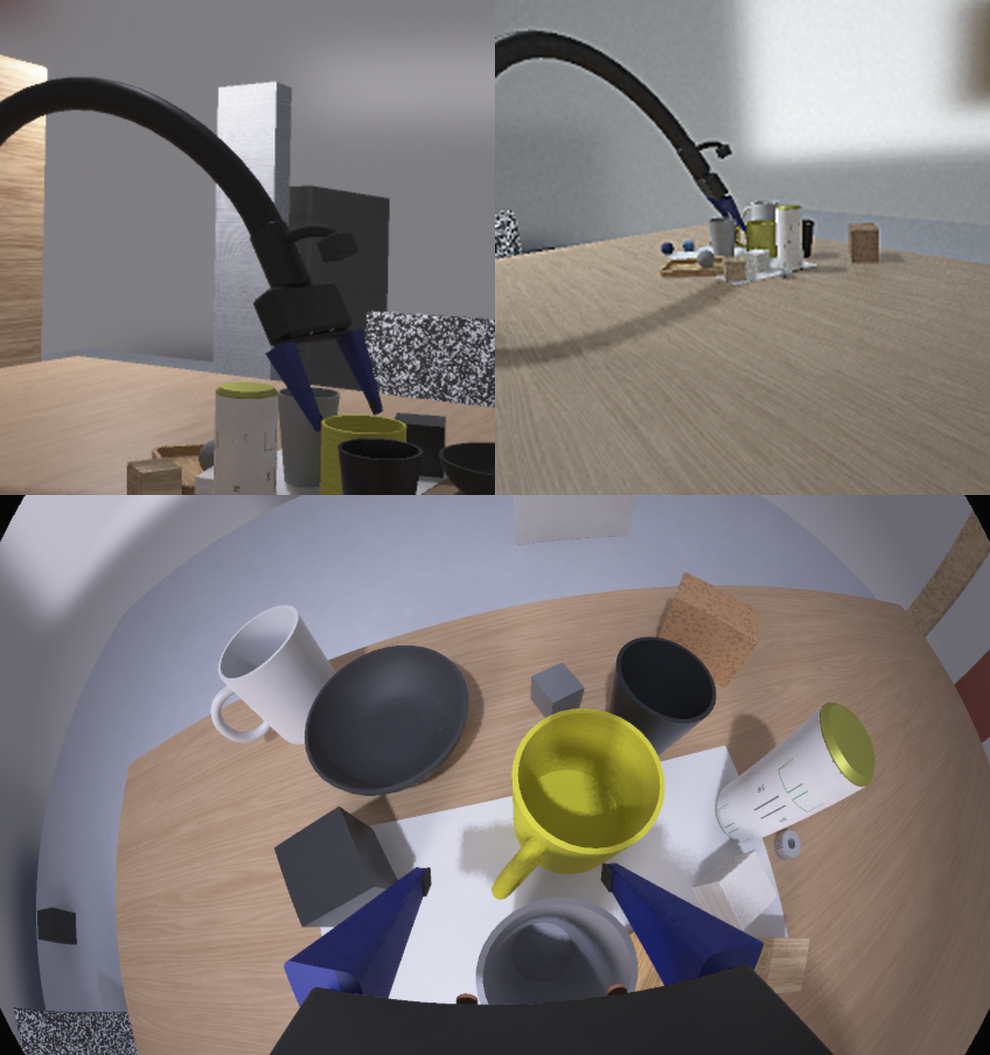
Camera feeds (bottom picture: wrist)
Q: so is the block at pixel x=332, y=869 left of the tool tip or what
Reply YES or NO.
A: YES.
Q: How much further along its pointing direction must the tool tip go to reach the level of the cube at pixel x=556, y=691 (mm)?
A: 107 mm.
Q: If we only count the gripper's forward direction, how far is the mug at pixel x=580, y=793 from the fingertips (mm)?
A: 88 mm.
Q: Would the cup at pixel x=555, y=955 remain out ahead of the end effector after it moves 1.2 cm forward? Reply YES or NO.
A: YES.
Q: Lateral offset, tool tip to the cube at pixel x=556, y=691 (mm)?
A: 36 mm right.
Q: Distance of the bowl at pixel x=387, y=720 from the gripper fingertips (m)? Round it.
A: 0.19 m.
